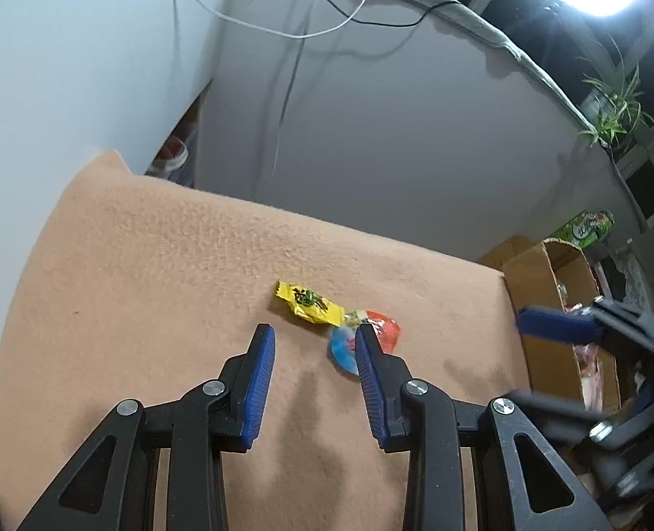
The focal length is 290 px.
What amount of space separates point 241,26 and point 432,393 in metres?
0.575

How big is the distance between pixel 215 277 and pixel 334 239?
9.1cm

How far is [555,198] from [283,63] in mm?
824

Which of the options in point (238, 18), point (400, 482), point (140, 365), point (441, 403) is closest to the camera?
point (441, 403)

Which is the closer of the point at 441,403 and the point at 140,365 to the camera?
the point at 441,403

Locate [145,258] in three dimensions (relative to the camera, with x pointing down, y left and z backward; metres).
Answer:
(-0.004, 0.113, -0.158)

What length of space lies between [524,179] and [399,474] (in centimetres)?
76.9

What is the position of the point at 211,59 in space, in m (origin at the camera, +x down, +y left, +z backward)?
(-0.366, 0.202, -0.398)

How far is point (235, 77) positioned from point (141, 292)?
0.504 m

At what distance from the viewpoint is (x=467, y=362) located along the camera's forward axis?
0.713ft

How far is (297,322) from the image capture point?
18.1cm

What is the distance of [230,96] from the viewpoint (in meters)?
0.506

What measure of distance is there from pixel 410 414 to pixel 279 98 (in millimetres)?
592

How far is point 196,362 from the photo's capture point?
0.482 feet

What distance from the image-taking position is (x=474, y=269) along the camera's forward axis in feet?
0.895

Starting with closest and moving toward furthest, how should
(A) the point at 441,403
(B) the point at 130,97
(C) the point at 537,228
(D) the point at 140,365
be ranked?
(A) the point at 441,403
(D) the point at 140,365
(B) the point at 130,97
(C) the point at 537,228

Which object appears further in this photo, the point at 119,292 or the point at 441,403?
the point at 119,292

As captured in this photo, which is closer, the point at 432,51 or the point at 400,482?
the point at 400,482

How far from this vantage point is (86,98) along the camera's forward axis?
137 millimetres

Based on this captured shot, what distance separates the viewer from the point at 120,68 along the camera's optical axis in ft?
0.535

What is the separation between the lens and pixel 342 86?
1.597ft

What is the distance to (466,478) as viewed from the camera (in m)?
0.171

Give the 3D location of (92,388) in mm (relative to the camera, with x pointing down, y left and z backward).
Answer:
(70, 129, -114)
